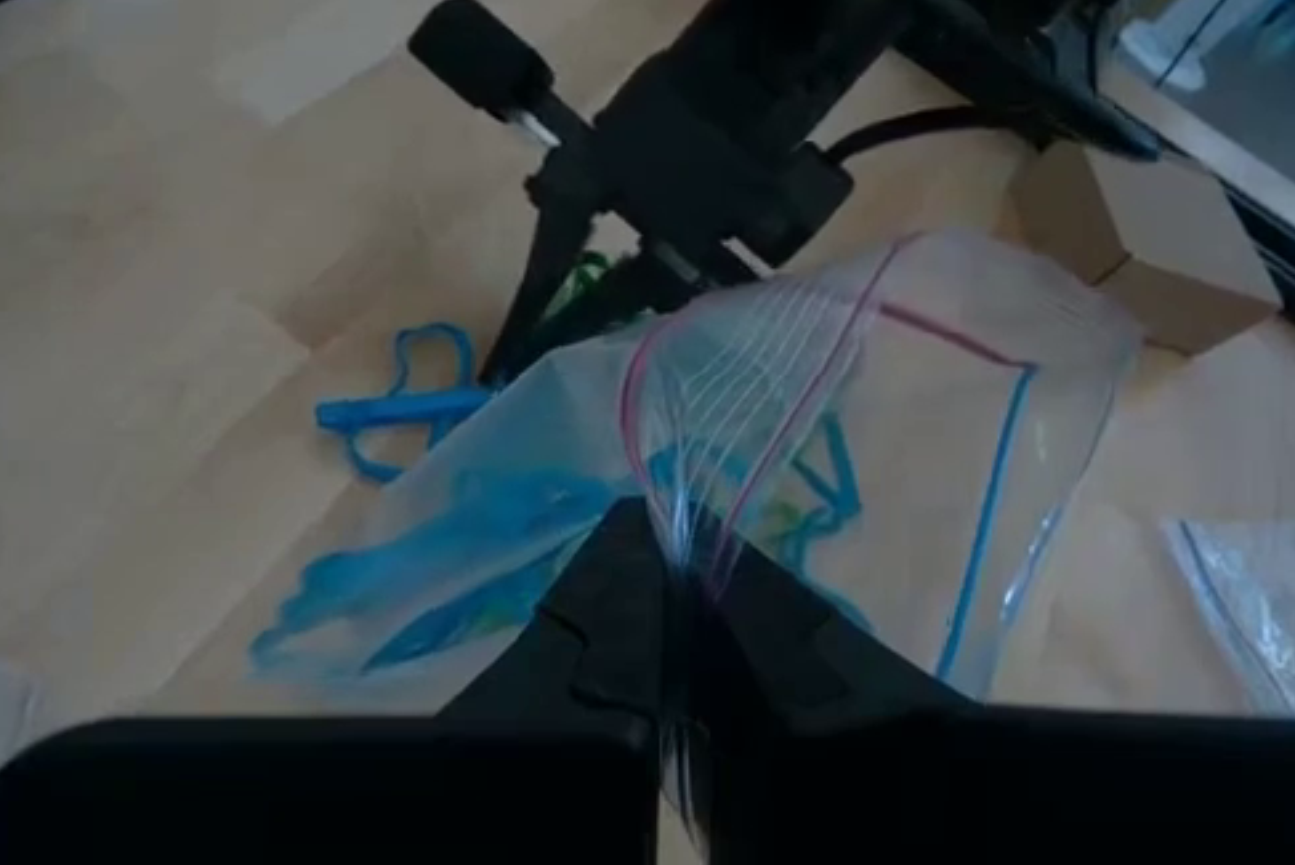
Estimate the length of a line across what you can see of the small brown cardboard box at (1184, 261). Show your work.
Real size: about 14.4 cm
Edges: (1047, 152), (1259, 321)
Size in pixels = sqrt((1259 - 1047)^2 + (321 - 152)^2) = 271 px
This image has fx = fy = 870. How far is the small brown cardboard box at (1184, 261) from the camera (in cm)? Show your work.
Depth = focal length * real size / size in pixels = 870 * 14.4 / 271 = 46.2 cm
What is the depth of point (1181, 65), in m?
2.606
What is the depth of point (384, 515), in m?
0.284
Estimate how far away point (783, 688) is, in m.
0.061
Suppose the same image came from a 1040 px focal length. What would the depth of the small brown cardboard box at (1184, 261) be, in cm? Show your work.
Depth = focal length * real size / size in pixels = 1040 * 14.4 / 271 = 55.3 cm
